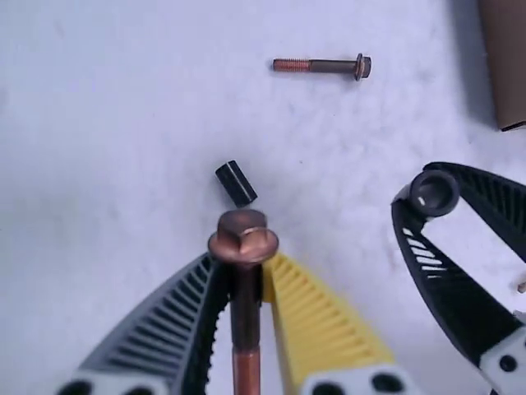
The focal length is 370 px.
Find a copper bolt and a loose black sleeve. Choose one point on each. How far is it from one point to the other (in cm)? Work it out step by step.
Copper bolt: at (244, 284), depth ≈ 11.3 cm
Loose black sleeve: at (237, 183), depth ≈ 27.3 cm
Gap in the image plane ≈ 3.9 cm
Depth gap = 27.3 − 11.3 = 16.0 cm
Distance = √(gap in the image plane² + depth gap²) = √(3.9² + 16.0²) = 16.5 cm
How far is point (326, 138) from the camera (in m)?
0.289
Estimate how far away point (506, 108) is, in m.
0.276
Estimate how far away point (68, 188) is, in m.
0.285
